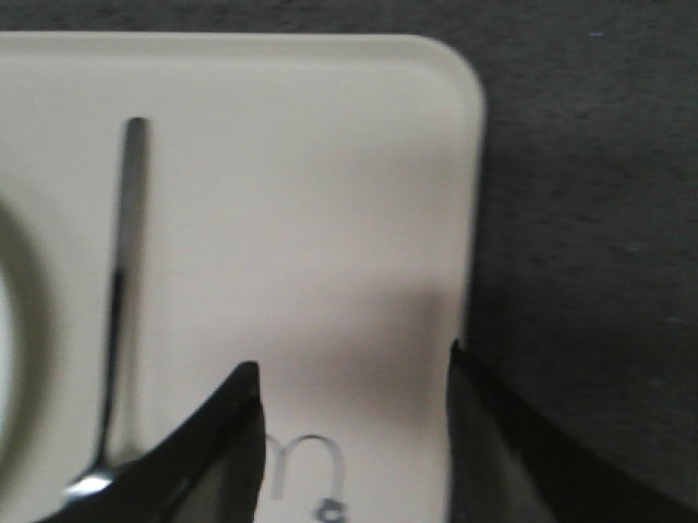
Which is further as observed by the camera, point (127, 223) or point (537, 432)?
point (127, 223)

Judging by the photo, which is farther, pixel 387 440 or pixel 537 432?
pixel 387 440

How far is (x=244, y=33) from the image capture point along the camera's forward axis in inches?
9.12

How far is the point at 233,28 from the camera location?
9.17 inches

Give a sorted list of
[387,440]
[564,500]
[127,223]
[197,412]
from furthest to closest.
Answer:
1. [127,223]
2. [387,440]
3. [197,412]
4. [564,500]

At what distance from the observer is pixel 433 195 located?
21.6 centimetres

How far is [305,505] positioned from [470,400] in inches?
5.21

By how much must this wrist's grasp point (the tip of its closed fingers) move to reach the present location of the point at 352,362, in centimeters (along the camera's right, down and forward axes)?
(0.0, 1.2, 9.2)

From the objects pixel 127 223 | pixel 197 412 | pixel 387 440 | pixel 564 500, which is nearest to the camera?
pixel 564 500

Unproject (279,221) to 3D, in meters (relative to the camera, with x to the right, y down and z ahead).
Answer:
(-0.027, -0.011, 0.220)

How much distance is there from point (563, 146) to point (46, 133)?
21.7 cm

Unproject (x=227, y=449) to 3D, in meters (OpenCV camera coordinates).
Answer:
(-0.018, 0.031, 0.083)

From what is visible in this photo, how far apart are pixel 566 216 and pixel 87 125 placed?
0.202 meters

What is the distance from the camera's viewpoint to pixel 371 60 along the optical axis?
222 millimetres

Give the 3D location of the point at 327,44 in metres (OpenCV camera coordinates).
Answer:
(-0.007, -0.084, 0.220)

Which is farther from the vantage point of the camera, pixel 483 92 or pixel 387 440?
pixel 483 92

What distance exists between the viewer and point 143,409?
8.33 inches

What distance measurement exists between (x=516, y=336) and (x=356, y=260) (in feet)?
0.223

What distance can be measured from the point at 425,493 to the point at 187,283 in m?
0.121

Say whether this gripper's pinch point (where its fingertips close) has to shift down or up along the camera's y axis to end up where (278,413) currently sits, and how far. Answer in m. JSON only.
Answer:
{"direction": "down", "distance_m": 0.031}

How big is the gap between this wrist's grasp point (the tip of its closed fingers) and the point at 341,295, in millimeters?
97

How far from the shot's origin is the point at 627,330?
204mm

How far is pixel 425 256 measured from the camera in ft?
0.697

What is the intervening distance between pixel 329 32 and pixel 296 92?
30 millimetres

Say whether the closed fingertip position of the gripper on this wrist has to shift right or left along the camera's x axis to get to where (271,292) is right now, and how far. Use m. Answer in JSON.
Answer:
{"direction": "left", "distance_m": 0.033}

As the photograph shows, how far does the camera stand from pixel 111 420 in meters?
0.211

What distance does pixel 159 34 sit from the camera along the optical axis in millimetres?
229
